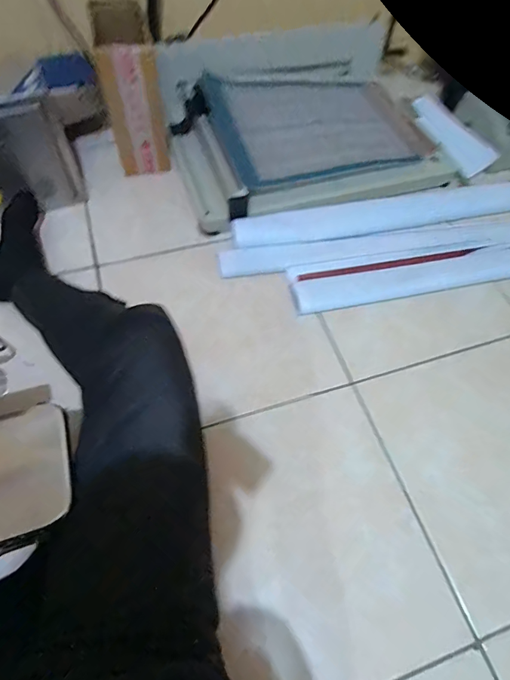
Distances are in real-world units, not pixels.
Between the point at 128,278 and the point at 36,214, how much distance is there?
264 millimetres

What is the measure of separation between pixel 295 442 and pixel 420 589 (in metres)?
0.268

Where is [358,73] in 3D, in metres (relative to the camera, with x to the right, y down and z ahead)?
(0.305, -0.787, 1.199)

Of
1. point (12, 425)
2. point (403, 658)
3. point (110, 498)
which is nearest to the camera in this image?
point (110, 498)

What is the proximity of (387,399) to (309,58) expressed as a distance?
1.023 metres

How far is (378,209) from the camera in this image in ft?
3.184

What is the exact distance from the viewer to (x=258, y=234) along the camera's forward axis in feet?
2.932

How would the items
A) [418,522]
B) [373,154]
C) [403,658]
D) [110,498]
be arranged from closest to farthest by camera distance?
[110,498] < [403,658] < [418,522] < [373,154]

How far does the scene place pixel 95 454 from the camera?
480mm

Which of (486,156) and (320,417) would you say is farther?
(486,156)

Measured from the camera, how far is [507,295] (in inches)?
34.41

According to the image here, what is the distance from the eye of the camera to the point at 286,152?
3.124ft

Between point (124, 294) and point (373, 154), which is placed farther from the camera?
point (373, 154)

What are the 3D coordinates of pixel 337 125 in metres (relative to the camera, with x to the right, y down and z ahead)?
(0.211, -0.551, 1.039)

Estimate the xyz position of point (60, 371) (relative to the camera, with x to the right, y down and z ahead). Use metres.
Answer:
(-0.344, 0.057, 0.717)

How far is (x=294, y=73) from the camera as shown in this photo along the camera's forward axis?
45.80 inches

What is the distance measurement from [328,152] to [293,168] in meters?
0.120

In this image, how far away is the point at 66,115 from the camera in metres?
0.970

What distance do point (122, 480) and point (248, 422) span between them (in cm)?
27.1

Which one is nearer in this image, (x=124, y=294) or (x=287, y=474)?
(x=287, y=474)

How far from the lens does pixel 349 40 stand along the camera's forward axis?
115.6 centimetres

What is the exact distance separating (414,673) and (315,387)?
0.417m

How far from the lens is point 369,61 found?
46.77 inches
